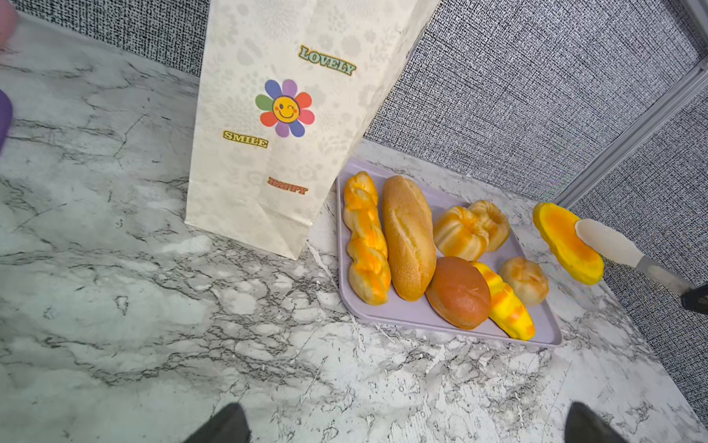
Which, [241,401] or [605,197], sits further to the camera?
[605,197]

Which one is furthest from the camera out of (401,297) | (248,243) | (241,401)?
(401,297)

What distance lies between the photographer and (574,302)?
57.3cm

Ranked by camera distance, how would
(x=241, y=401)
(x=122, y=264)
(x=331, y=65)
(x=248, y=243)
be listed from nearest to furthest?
(x=331, y=65), (x=241, y=401), (x=122, y=264), (x=248, y=243)

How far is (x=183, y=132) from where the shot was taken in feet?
1.389

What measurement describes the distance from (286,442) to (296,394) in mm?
33

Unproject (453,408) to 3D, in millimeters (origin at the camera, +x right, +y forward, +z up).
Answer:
(108, 325, -187)

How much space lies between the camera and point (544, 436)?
0.347 m

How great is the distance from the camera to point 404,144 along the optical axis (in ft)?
2.239

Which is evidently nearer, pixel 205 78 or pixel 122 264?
pixel 205 78

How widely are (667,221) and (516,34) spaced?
550 mm

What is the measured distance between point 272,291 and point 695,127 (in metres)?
0.956

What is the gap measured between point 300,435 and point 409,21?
296 mm

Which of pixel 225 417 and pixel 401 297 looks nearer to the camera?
pixel 225 417

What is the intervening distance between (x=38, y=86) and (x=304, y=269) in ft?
1.016

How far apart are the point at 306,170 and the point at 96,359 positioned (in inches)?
7.54

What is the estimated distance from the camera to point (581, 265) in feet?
1.134

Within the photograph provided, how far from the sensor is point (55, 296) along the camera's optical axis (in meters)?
0.263

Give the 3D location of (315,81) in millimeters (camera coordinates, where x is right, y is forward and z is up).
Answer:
(-25, 242, 92)

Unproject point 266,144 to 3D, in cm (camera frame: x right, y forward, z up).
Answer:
(-6.6, 27.6, 5.7)

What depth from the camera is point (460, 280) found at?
1.285 ft

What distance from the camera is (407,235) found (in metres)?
0.401

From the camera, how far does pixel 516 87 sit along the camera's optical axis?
2.090 ft
